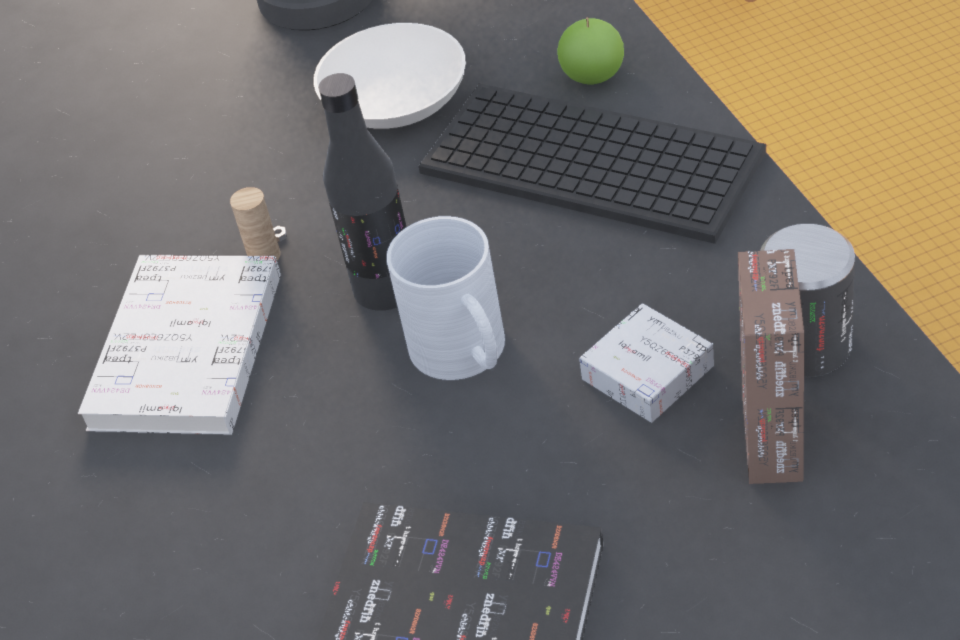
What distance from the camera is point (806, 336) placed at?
1.35 m

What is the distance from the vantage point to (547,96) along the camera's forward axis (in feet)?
5.54

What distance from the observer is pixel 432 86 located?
1719 millimetres

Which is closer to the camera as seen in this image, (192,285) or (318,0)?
(192,285)

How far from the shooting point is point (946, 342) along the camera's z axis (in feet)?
8.16

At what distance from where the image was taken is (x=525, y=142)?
5.314 ft

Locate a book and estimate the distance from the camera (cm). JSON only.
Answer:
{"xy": [182, 345], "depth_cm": 148.2}

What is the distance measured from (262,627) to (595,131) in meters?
0.59

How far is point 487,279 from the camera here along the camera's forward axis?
4.572ft

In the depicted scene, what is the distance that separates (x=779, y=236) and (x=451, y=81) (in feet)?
1.54

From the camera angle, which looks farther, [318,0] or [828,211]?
[828,211]

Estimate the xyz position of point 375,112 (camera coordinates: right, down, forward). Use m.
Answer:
(-0.104, -0.207, 1.702)

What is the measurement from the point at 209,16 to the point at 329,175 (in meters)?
0.52

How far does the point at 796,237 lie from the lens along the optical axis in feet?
4.43

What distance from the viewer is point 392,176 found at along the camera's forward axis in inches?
56.32

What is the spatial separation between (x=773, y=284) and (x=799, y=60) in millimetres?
1829

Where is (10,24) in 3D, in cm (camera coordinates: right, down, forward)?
(-52.5, -33.0, 190.4)

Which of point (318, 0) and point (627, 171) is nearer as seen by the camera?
point (627, 171)

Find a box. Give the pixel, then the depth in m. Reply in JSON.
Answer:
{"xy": [647, 362], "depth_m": 1.391}
